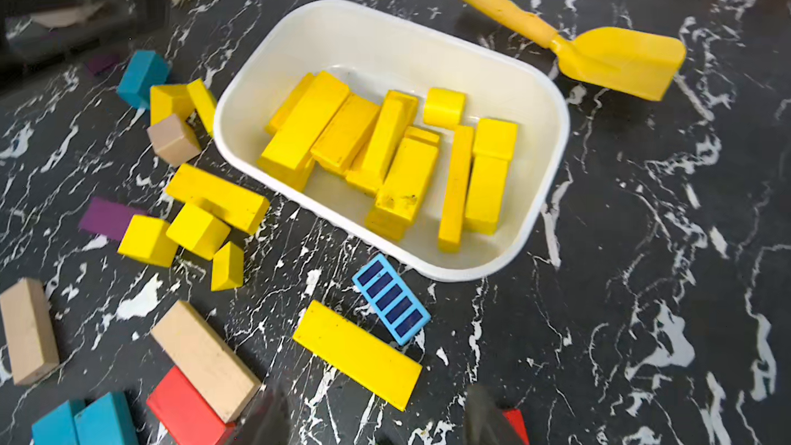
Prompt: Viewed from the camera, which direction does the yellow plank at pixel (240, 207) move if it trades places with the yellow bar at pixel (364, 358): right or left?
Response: right

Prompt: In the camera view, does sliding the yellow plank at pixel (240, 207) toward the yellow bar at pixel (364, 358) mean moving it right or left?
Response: right

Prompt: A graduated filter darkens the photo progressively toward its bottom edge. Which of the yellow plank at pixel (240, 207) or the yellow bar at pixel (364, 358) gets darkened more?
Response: the yellow bar

